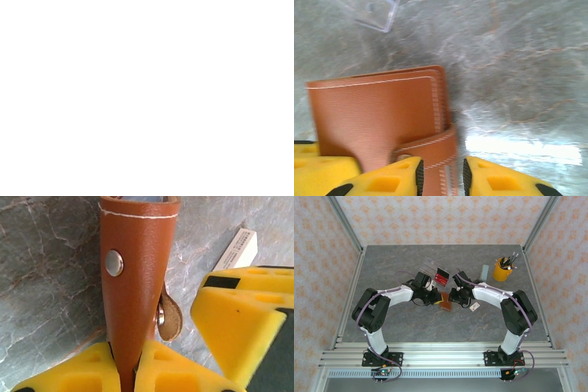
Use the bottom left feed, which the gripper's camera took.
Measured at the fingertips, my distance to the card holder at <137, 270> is 4 cm.
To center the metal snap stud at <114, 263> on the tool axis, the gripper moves 0 cm to the left and 4 cm up.
